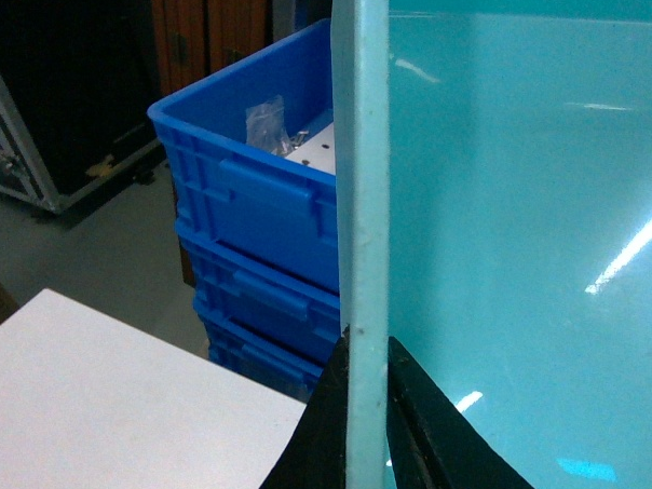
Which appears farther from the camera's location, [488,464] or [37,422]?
[37,422]

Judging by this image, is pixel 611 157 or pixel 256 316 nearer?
pixel 611 157

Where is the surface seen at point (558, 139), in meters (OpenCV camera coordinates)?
(0.090, -0.040, 0.168)

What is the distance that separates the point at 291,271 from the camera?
50.1cm

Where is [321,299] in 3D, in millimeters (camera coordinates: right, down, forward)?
(-5, 62, 488)

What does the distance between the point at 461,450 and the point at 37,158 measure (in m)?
1.537

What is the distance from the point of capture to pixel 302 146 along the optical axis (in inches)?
28.25

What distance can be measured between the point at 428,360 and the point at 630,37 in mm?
142

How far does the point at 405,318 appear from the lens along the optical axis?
156 millimetres

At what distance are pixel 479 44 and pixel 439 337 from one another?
0.106 m

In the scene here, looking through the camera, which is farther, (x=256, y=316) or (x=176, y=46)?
(x=176, y=46)

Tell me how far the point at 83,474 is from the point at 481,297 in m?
0.414

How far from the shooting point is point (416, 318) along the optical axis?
15.8 centimetres

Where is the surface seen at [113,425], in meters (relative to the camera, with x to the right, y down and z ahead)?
(-0.208, 0.179, 0.429)

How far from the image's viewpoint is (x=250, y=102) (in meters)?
0.603

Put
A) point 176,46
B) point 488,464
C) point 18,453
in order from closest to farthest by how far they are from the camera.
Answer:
point 488,464 < point 18,453 < point 176,46

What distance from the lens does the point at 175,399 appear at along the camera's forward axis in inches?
17.66

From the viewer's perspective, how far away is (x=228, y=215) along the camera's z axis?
0.493 meters

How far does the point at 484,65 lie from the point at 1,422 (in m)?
0.519

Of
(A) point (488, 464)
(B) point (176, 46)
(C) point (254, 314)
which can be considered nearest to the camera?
(A) point (488, 464)

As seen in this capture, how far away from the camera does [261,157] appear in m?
0.416

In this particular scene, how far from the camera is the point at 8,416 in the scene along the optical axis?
43.3 centimetres

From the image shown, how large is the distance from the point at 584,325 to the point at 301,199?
286 millimetres
